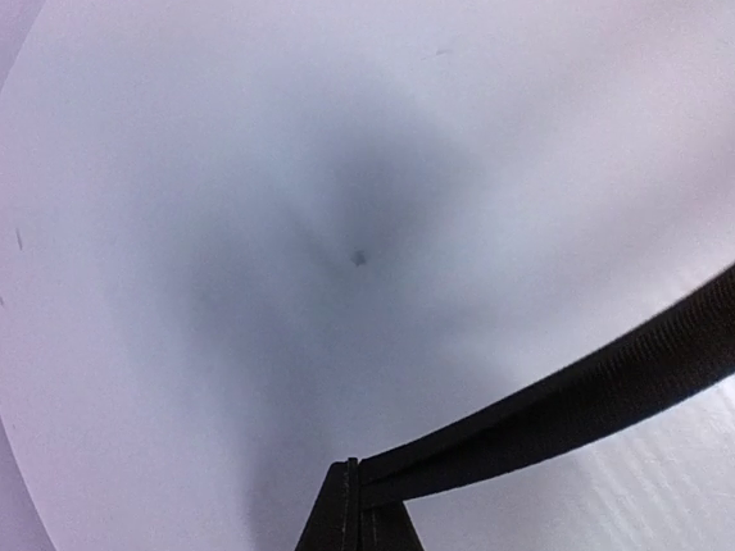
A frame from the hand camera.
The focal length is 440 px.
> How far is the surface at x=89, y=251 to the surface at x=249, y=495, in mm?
About 136 millimetres, straight-line.
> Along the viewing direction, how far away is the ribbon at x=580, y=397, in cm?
Looks like 5.5 centimetres.
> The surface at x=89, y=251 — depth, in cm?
It's roughly 18.2 centimetres from the lens.
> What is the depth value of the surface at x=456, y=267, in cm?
The camera is 10.7 centimetres from the surface at x=456, y=267.
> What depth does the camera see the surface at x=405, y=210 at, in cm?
Maybe 11.3 centimetres.
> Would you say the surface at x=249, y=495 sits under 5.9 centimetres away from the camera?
No.
